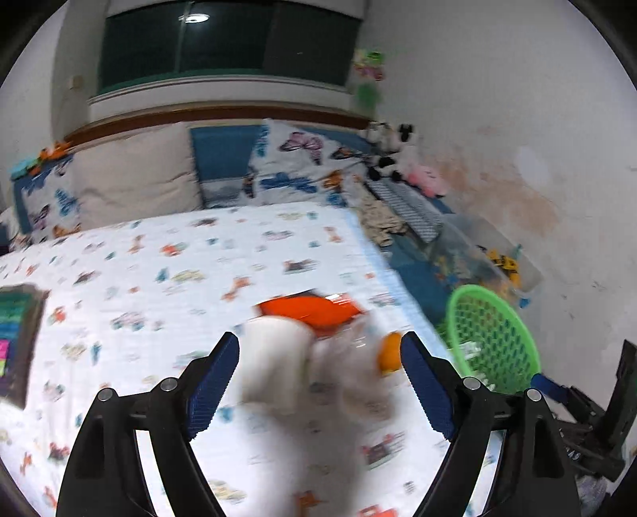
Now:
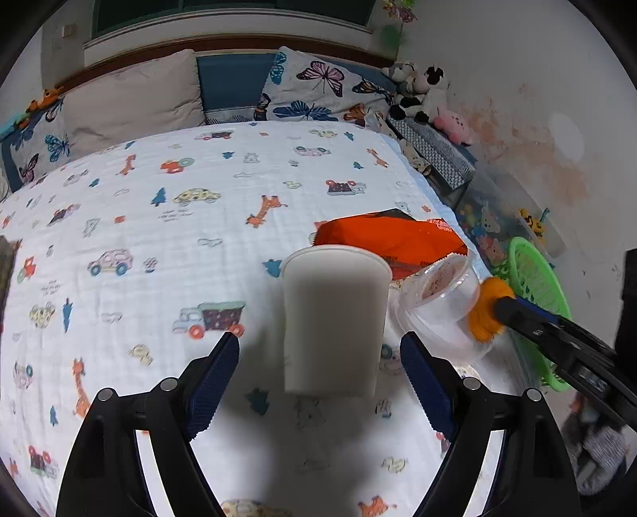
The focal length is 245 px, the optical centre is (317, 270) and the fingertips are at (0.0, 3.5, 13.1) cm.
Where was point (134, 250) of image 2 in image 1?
[146, 314]
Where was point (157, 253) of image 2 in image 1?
[162, 317]
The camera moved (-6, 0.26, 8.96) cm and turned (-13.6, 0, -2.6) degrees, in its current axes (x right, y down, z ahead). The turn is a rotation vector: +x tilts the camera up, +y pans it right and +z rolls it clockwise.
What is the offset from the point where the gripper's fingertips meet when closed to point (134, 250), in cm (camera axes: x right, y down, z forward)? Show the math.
Match in image 1: (146, 314)
Lens distortion: too large to triangulate
Depth by eye: about 17.9 cm
Right of the camera: about -16.8 cm
Down from the camera: about -1.8 cm
Offset = (right, down, depth) - fingertips = (-16.8, -1.8, 17.9) - (0.0, 3.5, 13.1) = (-16.8, -5.3, 4.8) cm
Would closing now pinch that exact spot? no
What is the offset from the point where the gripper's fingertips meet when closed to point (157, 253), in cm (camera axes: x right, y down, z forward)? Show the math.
Match in image 1: (162, 317)
Lens distortion: too large to triangulate
Depth by eye: about 18.3 cm
Right of the camera: about -14.2 cm
Down from the camera: about -1.5 cm
Offset = (right, down, depth) - fingertips = (-14.2, -1.5, 18.3) - (0.0, 3.5, 13.1) = (-14.2, -5.0, 5.2) cm
Would closing now pinch that exact spot? no
